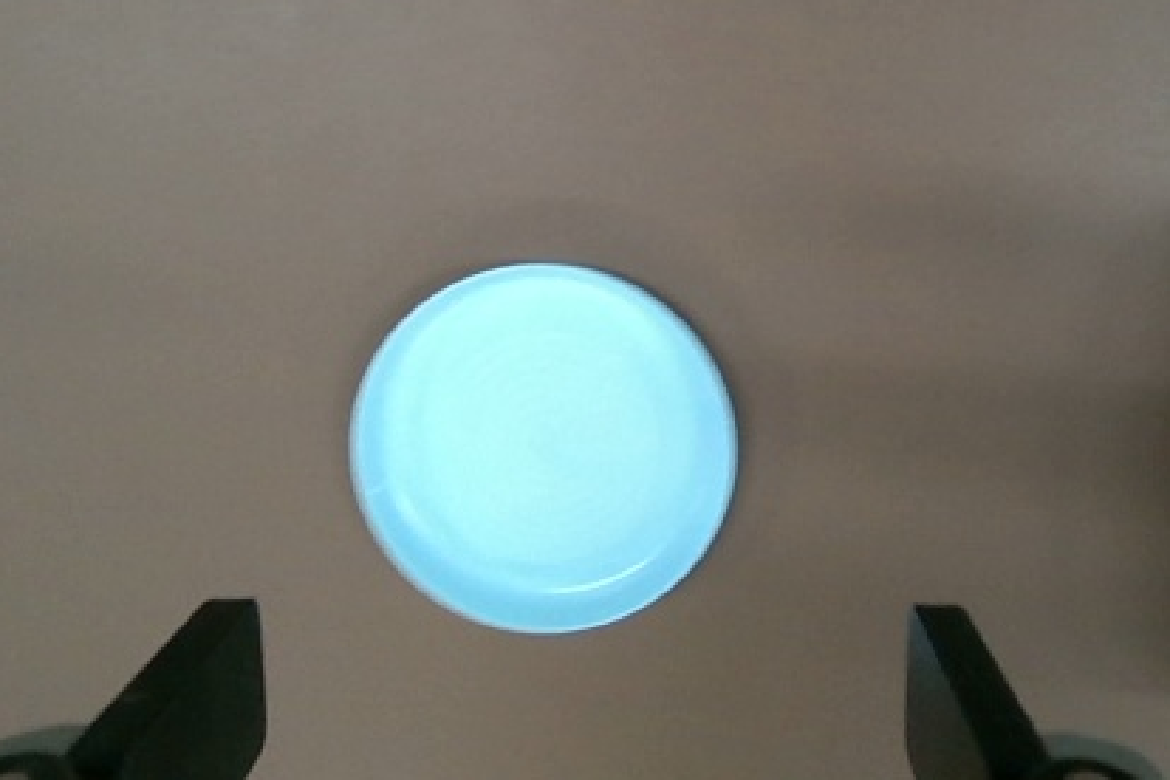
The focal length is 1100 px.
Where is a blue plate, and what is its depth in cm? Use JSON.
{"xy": [546, 447], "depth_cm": 54.7}
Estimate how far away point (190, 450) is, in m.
0.56
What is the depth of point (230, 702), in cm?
14.1
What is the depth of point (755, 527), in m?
0.55
